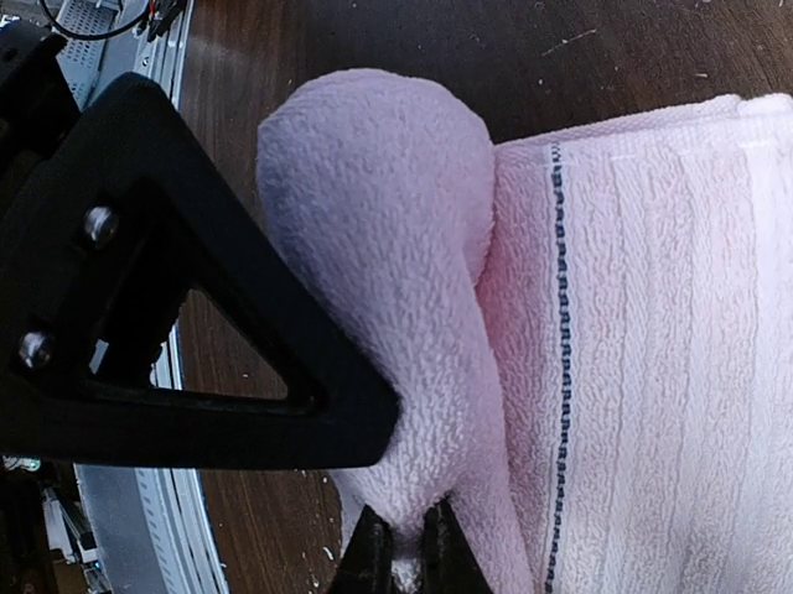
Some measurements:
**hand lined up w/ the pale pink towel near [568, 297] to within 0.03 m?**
No.

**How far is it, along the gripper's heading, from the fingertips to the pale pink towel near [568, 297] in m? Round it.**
It's 0.02 m.

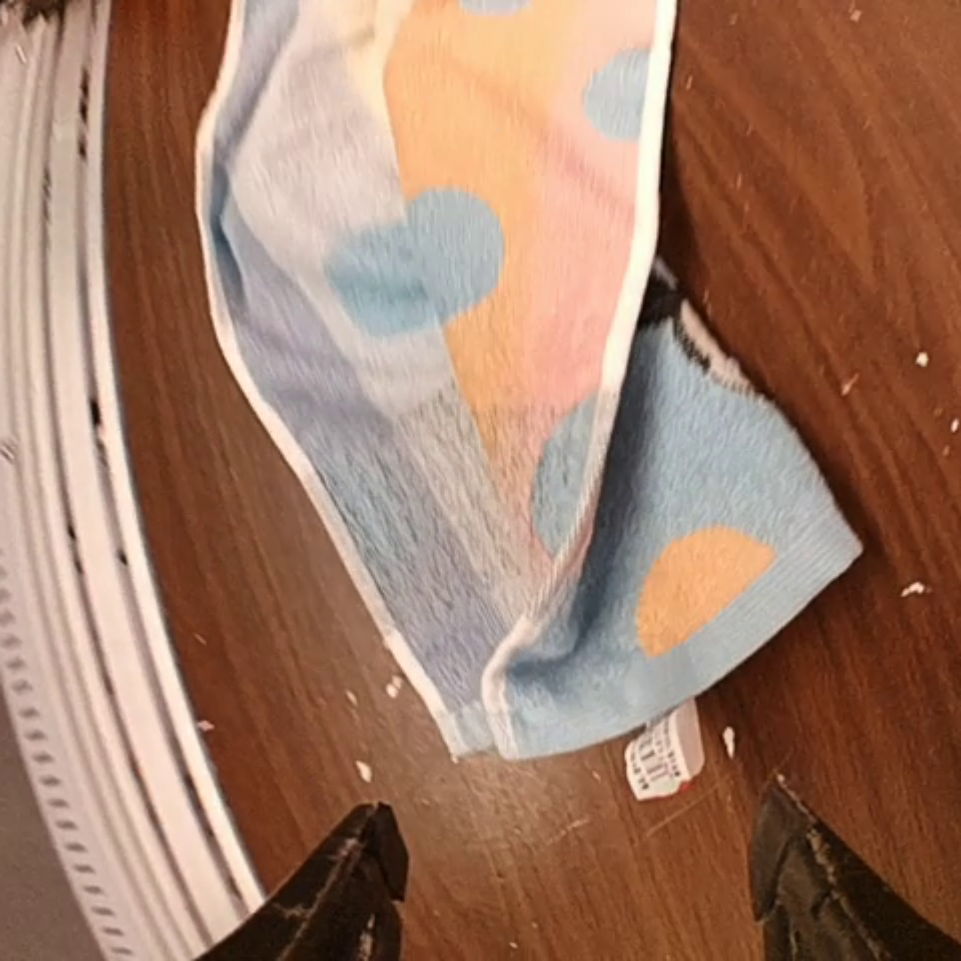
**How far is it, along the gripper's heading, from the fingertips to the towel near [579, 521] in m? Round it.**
It's 0.08 m.

